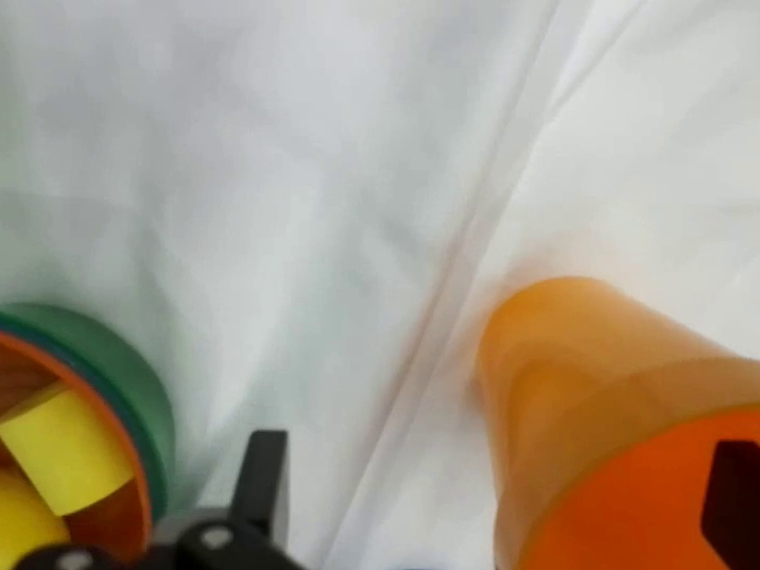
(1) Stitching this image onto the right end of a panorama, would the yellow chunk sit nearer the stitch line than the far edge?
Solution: Yes
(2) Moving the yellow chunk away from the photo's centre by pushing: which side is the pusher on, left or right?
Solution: Right
